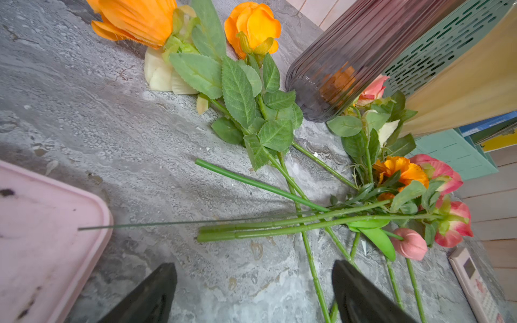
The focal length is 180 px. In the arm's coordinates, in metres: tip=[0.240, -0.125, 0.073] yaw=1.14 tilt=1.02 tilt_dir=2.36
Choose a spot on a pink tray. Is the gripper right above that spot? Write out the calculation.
Pink tray: pixel (49, 256)
Going straight down, the gripper lands at: (215, 265)
Error right in the picture ~ -0.092 m
Error up in the picture ~ 0.005 m
Picture right, in the arm's axes = (cos(yaw), sin(yaw)) = (cos(1.14), sin(1.14)) = (0.418, 0.909)
Picture up, in the arm's axes = (-sin(yaw), cos(yaw)) = (-0.909, 0.418)
Move = error right * picture right + error up * picture up = -0.092 * (0.418, 0.909) + 0.005 * (-0.909, 0.418) = (-0.043, -0.082) m
Goal = tip + move = (0.240, -0.125) + (-0.043, -0.082) = (0.197, -0.207) m
Length of the move = sqrt((-0.043)**2 + (-0.082)**2) = 0.093 m
Lined up (within 0.02 m)? 0.093 >= 0.02, so no
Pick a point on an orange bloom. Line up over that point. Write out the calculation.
Orange bloom: pixel (139, 20)
Going straight down, the gripper lands at: (215, 265)
Error right in the picture ~ -0.087 m
Error up in the picture ~ 0.137 m
Picture right, in the arm's axes = (cos(yaw), sin(yaw)) = (cos(1.14), sin(1.14)) = (0.418, 0.909)
Picture up, in the arm's axes = (-sin(yaw), cos(yaw)) = (-0.909, 0.418)
Move = error right * picture right + error up * picture up = -0.087 * (0.418, 0.909) + 0.137 * (-0.909, 0.418) = (-0.161, -0.022) m
Goal = tip + move = (0.240, -0.125) + (-0.161, -0.022) = (0.079, -0.147) m
Length of the move = sqrt((-0.161)**2 + (-0.022)**2) = 0.162 m
Lined up before moving (within 0.02 m)? 0.162 >= 0.02, so no
